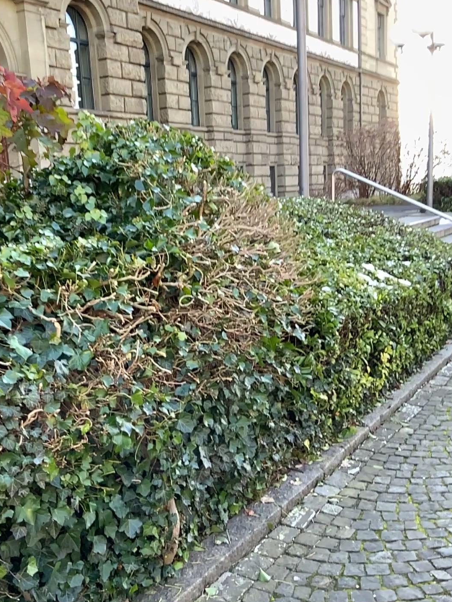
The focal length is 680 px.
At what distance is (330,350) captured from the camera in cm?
435

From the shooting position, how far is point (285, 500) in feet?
11.6

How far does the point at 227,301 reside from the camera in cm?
322

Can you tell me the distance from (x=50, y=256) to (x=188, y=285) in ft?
2.49

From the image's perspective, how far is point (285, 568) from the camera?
2.90 metres

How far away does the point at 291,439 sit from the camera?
3833mm

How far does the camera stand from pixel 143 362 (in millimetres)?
2690

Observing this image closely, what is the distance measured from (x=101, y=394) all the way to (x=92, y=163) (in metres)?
1.26

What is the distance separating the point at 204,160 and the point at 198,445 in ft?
6.12

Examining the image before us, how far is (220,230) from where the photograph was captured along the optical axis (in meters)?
3.49

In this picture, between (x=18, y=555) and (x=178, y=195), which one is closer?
(x=18, y=555)

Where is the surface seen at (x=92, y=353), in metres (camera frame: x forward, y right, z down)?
(2.41, -0.48, 0.19)

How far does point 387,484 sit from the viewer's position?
12.0 feet

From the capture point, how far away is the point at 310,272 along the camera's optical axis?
14.4ft

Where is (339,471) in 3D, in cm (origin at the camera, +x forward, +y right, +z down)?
(389, 65, 98)

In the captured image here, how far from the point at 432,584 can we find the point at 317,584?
454mm

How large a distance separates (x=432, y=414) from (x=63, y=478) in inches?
120

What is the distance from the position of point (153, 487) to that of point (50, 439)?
0.68 m

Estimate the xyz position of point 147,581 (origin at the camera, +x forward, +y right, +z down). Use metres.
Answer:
(2.69, -0.32, 1.13)
